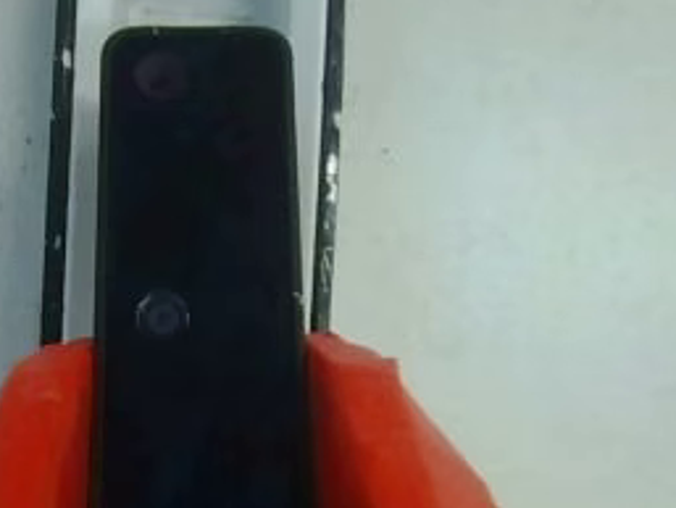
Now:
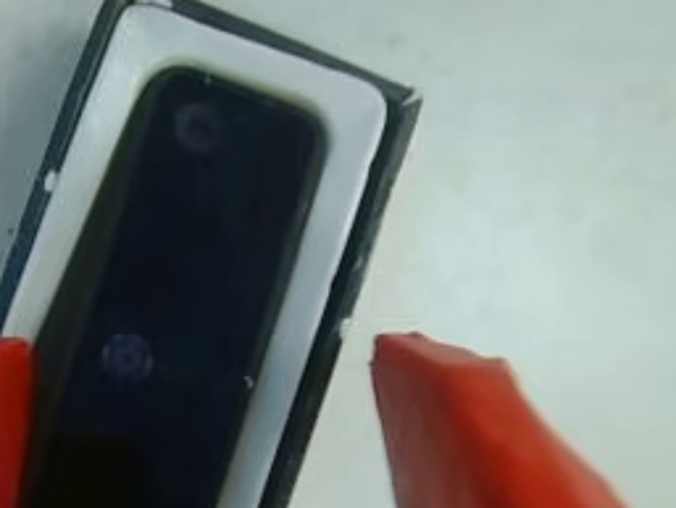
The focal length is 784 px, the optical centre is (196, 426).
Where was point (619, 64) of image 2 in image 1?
out of view
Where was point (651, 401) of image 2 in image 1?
out of view
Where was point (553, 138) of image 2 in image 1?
out of view
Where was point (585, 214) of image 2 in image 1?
out of view
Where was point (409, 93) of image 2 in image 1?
out of view
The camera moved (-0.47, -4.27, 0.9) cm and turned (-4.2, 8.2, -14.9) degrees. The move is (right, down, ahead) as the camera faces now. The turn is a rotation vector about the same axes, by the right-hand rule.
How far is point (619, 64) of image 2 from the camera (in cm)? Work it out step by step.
Match in image 1: out of view, so can't triangulate
Depth ≈ 15.4 cm
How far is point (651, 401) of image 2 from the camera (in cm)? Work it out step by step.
Match in image 1: out of view, so can't triangulate
Depth ≈ 16.6 cm
